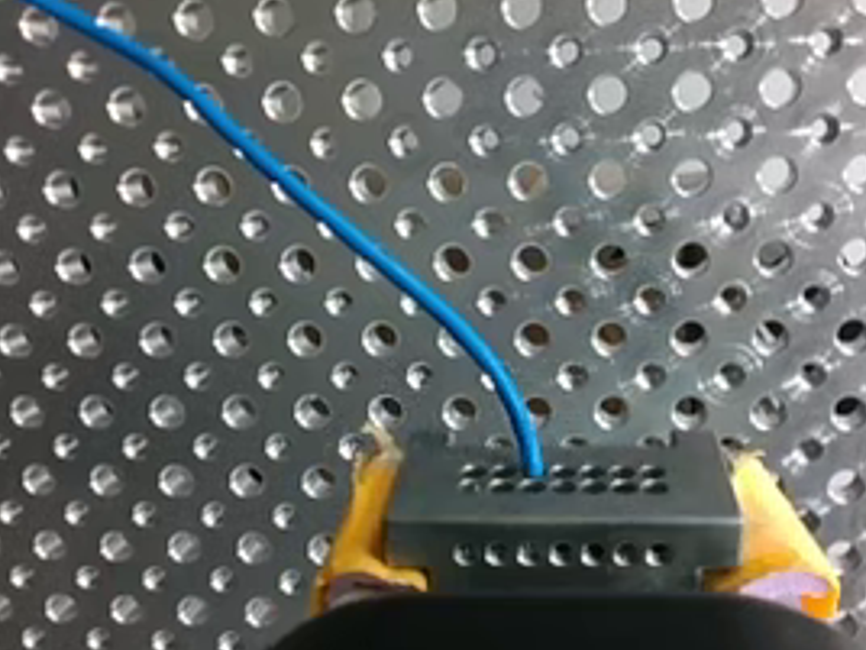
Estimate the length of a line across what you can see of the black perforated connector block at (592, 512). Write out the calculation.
Physical span ≈ 4.0 cm
Edges: (389, 512), (738, 512)
Span in the image = 738 - 389 = 349 px
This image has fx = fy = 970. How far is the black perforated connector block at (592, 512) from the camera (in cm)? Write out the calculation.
Distance from the camera = focal length · physical span / span in the image = 970 · 4.0 / 349 = 11.1 cm
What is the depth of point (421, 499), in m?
0.113
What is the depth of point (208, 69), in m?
0.240
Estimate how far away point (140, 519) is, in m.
0.276
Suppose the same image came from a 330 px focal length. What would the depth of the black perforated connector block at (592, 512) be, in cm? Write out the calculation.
Distance from the camera = focal length · physical span / span in the image = 330 · 4.0 / 349 = 3.8 cm
